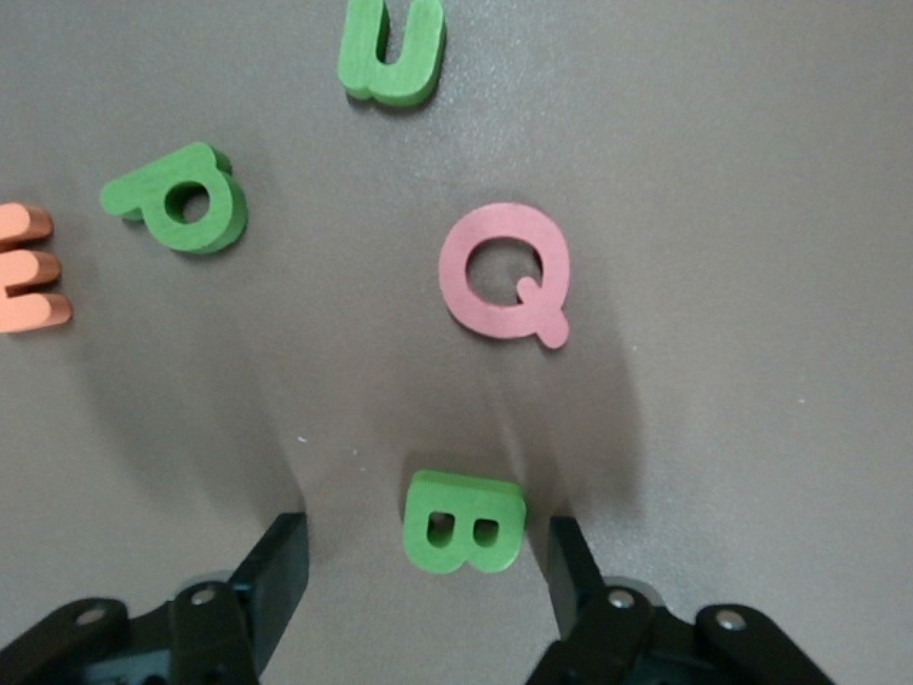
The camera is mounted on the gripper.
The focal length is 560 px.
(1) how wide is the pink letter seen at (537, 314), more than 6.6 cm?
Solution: No.
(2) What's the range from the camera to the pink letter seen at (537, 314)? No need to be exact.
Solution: 13 cm.
